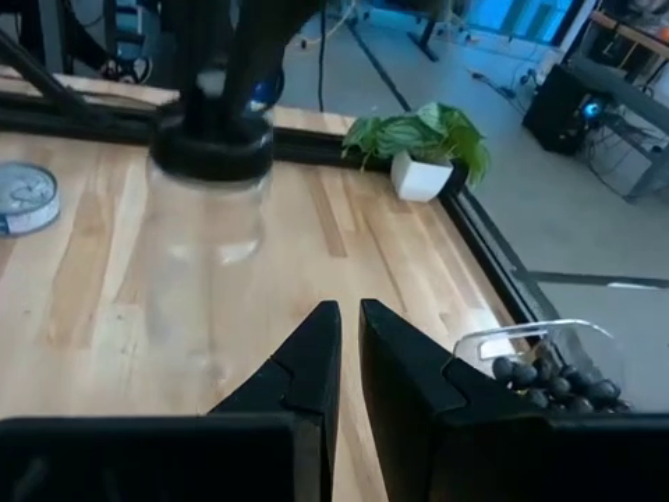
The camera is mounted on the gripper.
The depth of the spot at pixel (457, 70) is 428.7 centimetres.
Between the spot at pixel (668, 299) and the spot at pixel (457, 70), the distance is 283.3 centimetres.
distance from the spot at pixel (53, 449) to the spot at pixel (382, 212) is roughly 61.6 centimetres
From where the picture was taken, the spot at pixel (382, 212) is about 63.9 centimetres away.
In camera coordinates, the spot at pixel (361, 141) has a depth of 68.5 centimetres.
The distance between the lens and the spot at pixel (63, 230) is 45.7 centimetres.
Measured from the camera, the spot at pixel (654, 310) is 218.0 centimetres away.
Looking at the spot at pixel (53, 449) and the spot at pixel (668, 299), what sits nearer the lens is the spot at pixel (53, 449).
